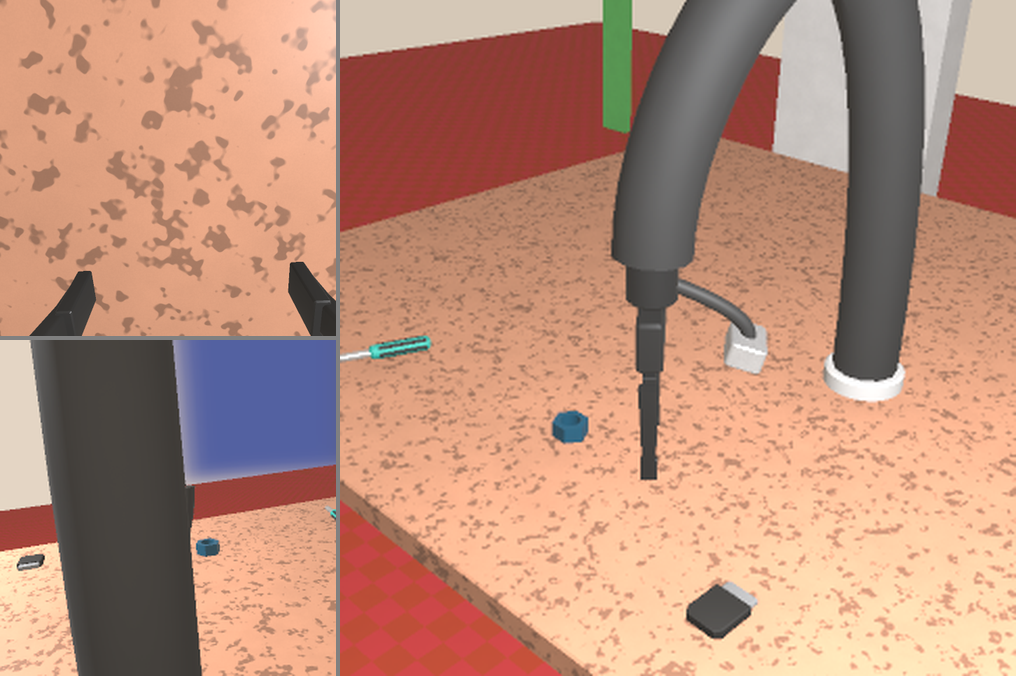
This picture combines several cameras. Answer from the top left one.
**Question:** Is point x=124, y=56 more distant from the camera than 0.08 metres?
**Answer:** Yes.

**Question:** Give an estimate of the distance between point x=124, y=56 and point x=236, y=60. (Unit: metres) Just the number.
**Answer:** 0.044

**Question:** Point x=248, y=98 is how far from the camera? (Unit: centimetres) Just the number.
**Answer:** 11.1

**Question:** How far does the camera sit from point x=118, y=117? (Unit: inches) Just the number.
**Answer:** 4.6

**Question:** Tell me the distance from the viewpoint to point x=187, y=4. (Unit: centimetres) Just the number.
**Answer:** 10.4

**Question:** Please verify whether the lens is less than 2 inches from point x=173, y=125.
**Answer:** No.

